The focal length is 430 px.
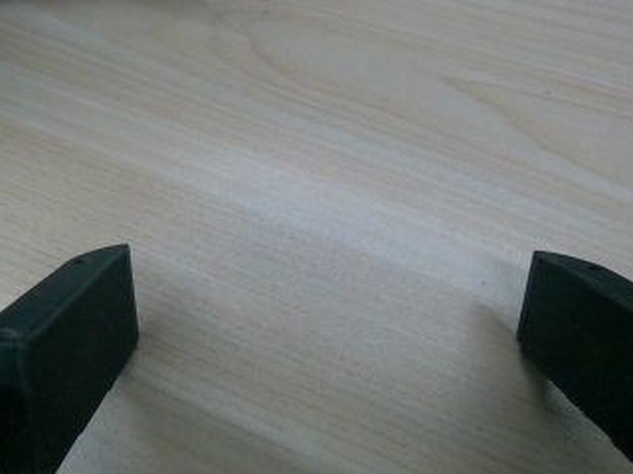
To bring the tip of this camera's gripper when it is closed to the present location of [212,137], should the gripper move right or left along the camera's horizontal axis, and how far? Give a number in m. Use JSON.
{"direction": "left", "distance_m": 0.021}

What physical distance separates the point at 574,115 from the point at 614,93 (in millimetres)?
12

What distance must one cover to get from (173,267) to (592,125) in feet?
0.275

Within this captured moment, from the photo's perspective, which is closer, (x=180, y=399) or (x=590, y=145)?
(x=180, y=399)

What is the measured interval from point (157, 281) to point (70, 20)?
72mm

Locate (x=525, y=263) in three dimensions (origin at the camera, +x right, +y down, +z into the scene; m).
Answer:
(0.033, 0.004, 0.072)

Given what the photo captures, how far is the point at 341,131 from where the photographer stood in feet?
0.273

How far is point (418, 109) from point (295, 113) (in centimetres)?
2.4

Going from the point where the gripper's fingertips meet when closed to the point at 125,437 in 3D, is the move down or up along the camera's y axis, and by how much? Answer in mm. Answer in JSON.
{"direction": "down", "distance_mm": 20}

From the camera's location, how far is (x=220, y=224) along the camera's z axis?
72 millimetres

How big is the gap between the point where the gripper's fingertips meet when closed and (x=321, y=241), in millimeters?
42

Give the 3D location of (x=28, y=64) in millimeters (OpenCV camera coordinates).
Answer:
(-62, -37, 88)

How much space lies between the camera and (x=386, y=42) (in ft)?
0.317

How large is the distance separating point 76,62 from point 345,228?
6.9cm

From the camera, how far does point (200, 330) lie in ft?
0.206

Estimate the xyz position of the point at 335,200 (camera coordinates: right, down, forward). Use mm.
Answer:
(3, -6, 76)

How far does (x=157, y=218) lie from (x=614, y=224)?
0.078m

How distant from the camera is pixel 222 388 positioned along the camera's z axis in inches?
2.33

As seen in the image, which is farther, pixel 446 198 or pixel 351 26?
pixel 351 26

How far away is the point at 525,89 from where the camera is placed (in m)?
0.092

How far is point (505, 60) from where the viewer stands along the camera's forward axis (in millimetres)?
96

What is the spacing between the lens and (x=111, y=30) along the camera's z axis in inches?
3.72

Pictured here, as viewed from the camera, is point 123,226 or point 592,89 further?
point 592,89

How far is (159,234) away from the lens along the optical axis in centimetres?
7.0

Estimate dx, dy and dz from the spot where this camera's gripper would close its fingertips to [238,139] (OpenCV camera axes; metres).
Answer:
(-0.016, -0.025, -0.032)
